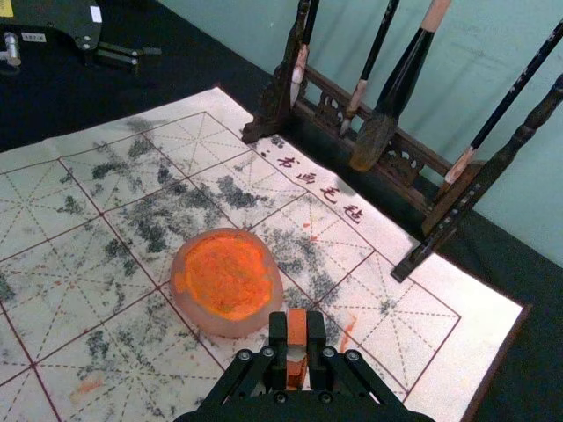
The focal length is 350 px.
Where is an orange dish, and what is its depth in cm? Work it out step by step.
Position in the image: (225, 279)
Endpoints: (201, 234), (250, 331)
Apparent size = sqrt((250 - 201)**2 + (331 - 234)**2) = 109 px
Real size ~ 9.7 cm
Distance = focal length * real size / apparent size = 350 * 9.7 / 109 = 31.1 cm
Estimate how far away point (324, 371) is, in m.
0.141
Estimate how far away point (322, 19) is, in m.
0.479
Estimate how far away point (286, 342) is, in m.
0.151
